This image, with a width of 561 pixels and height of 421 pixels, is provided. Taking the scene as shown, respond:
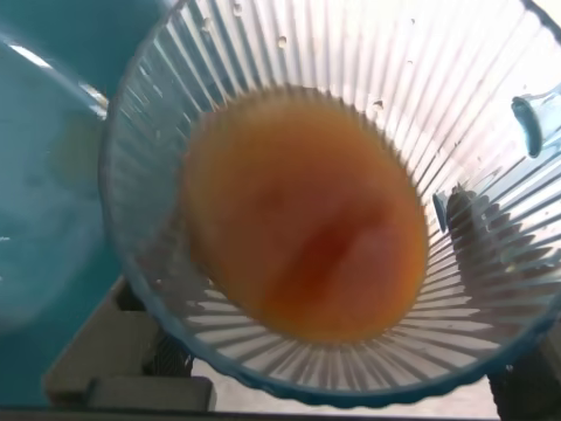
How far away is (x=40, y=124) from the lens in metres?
0.228

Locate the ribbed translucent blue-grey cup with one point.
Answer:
(361, 187)

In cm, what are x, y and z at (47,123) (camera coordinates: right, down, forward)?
(-13.7, -5.1, 23.0)

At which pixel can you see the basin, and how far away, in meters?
(11, 176), 0.219 meters

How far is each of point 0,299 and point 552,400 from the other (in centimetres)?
24.5

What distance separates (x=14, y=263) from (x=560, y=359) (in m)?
0.247

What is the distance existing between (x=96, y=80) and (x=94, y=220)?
8.6 cm

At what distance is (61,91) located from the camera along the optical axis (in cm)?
23.5

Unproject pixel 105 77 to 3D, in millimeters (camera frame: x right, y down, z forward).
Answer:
(-106, -81, 236)

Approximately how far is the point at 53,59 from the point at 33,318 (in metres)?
0.150

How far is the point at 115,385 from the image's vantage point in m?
0.066

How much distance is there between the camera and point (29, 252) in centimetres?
21.9

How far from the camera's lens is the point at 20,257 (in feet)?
0.709

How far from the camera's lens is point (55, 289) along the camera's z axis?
222 mm

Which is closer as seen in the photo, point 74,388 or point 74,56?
point 74,388

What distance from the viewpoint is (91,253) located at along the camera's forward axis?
234 millimetres

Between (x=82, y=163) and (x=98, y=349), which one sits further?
(x=82, y=163)

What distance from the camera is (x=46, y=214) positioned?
22.5 centimetres
